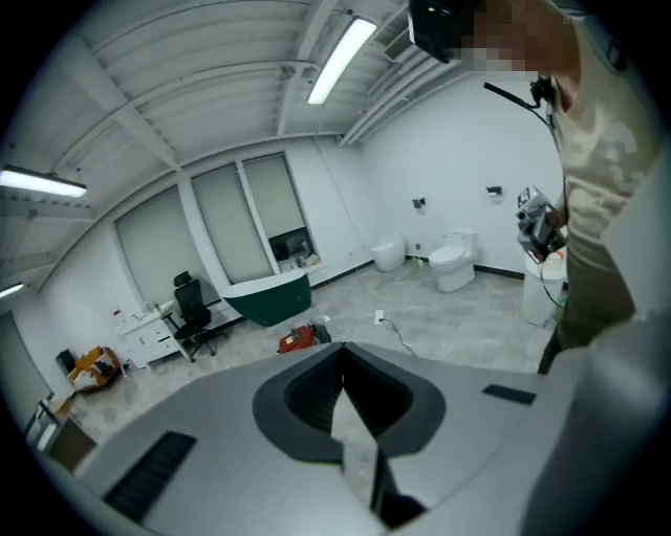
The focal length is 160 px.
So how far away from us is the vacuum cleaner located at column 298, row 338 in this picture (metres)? 1.034
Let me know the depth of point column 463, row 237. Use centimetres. 159.3
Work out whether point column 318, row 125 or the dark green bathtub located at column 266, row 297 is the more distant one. point column 318, row 125
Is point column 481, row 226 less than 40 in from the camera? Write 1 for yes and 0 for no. 0
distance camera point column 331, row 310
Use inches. 82.5
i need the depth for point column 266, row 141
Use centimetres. 214.4
